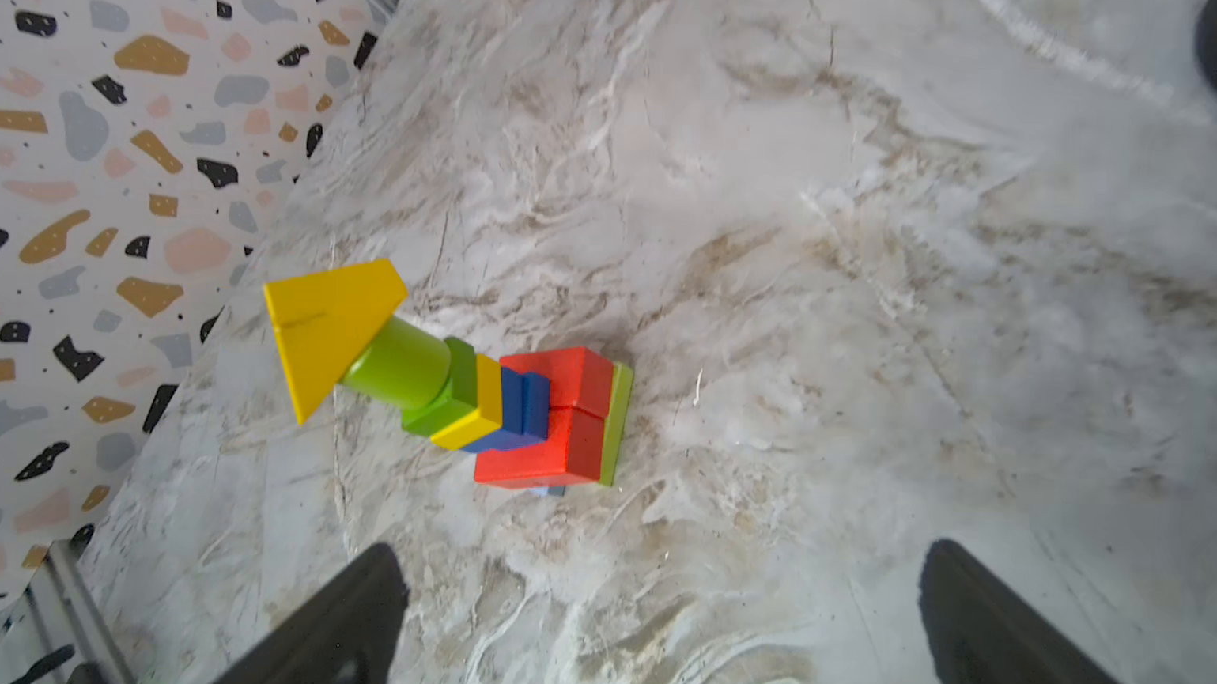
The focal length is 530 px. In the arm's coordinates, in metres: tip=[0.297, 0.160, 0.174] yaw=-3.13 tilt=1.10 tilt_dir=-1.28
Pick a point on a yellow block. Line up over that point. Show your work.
Yellow block: at (328, 331)
Where the gripper would land: (846, 596)
Error right in the picture ≈ -0.128 m
Error up in the picture ≈ 0.073 m
Picture right, in the arm's axes = (cos(yaw), sin(yaw)) = (cos(-3.13), sin(-3.13)) = (-1.000, -0.012)
Picture up, in the arm's axes = (-sin(yaw), cos(yaw)) = (0.012, -1.000)
Move = error right · picture right + error up · picture up = -0.128 · (-1.000, -0.012) + 0.073 · (0.012, -1.000) = (0.129, -0.071) m
Target = tip + move = (0.297, 0.160) + (0.129, -0.071) = (0.426, 0.089) m
Length of the move = √(0.129² + (-0.071)²) = 0.147 m
Already lined up (within 0.02 m)? 0.147 ≥ 0.02, so no
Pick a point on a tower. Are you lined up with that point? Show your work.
Tower: at (522, 406)
Where the gripper would land: (846, 596)
Error right in the picture ≈ -0.126 m
Error up in the picture ≈ 0.075 m
Picture right, in the arm's axes = (cos(yaw), sin(yaw)) = (cos(-3.13), sin(-3.13)) = (-1.000, -0.012)
Picture up, in the arm's axes = (-sin(yaw), cos(yaw)) = (0.012, -1.000)
Move = error right · picture right + error up · picture up = -0.126 · (-1.000, -0.012) + 0.075 · (0.012, -1.000) = (0.127, -0.073) m
Target = tip + move = (0.297, 0.160) + (0.127, -0.073) = (0.424, 0.087) m
Length of the move = √(0.127² + (-0.073)²) = 0.146 m
Lined up (within 0.02 m)? 0.146 ≥ 0.02, so no
